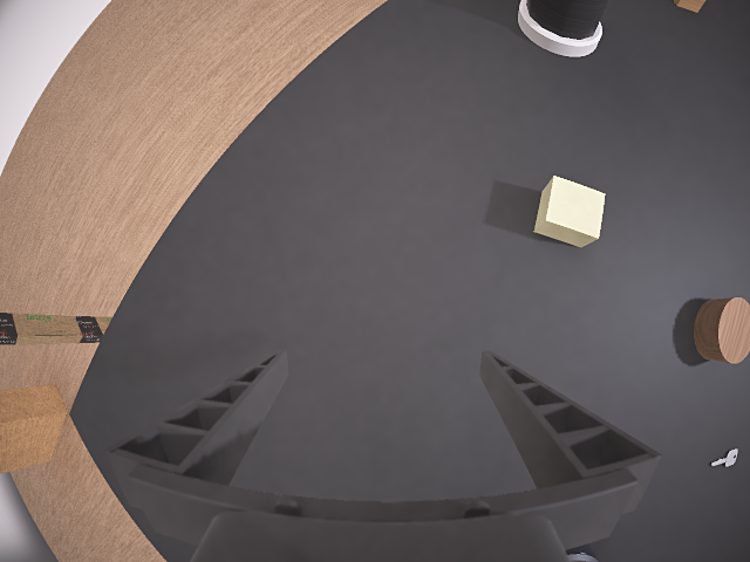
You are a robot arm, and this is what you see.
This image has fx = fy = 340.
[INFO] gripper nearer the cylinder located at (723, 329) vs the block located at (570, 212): the block
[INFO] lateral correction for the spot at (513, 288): right
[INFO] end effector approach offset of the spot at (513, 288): 0.108 m
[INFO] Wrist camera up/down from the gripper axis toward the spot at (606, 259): up
